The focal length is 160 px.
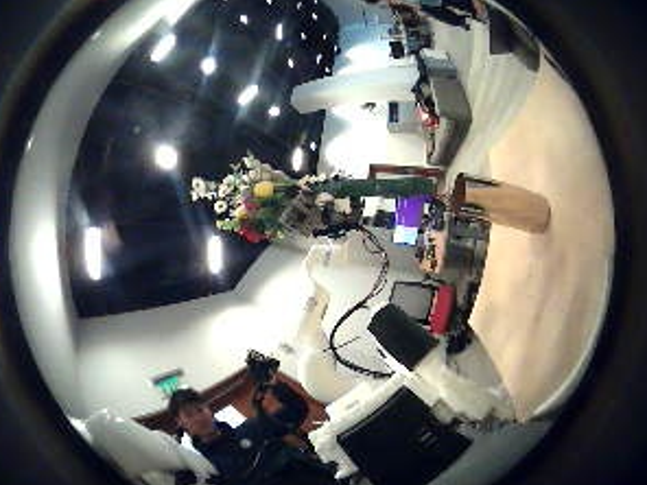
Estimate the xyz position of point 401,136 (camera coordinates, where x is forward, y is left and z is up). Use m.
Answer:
(3.343, -1.902, 2.522)

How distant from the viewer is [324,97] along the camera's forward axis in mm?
3037

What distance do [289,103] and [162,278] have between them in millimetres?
4755

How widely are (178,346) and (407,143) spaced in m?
5.427

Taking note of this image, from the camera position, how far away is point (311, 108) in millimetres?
3503

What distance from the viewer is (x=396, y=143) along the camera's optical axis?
3.409 metres

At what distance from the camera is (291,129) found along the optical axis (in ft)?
12.183

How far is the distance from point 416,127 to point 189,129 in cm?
445.3

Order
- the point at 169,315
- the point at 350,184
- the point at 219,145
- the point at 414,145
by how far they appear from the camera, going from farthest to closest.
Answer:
the point at 414,145 > the point at 219,145 > the point at 169,315 > the point at 350,184

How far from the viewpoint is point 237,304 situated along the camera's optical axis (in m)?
2.524

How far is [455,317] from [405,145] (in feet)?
12.087

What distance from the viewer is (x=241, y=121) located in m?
2.496

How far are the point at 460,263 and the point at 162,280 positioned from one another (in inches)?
175.06

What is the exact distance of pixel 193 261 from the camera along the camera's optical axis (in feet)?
7.863

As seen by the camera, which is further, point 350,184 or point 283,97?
point 283,97

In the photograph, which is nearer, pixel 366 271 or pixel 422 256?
pixel 422 256

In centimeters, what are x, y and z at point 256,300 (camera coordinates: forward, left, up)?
(272.9, 117.6, -104.1)

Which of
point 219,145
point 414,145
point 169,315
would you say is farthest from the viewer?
point 414,145

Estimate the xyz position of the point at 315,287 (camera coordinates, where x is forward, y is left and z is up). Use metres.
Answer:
(0.529, 0.024, -0.146)

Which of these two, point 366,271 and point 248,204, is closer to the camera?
point 248,204

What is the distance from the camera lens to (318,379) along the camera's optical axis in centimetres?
35.7

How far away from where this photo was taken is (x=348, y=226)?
47.9 centimetres

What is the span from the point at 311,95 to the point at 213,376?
516.9 cm
